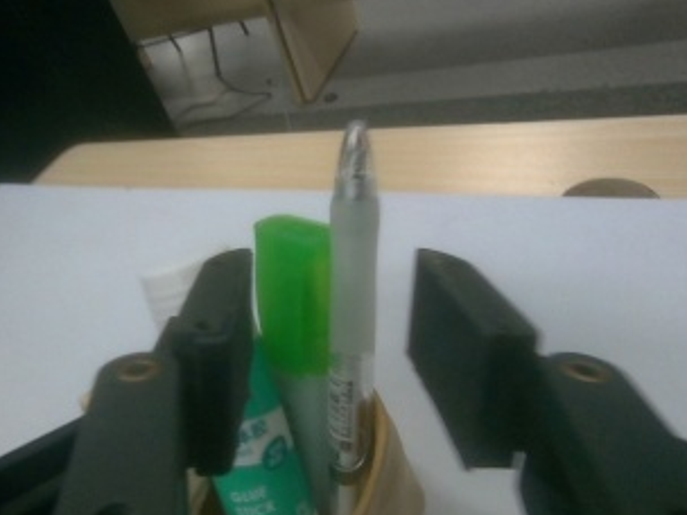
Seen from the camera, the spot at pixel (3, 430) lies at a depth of 10 inches.
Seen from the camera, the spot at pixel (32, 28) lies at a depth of 41 inches.
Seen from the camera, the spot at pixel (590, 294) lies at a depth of 9 inches.
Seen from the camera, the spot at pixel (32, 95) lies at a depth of 41 inches.
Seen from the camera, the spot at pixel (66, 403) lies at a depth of 10 inches.
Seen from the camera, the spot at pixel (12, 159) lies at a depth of 40 inches.
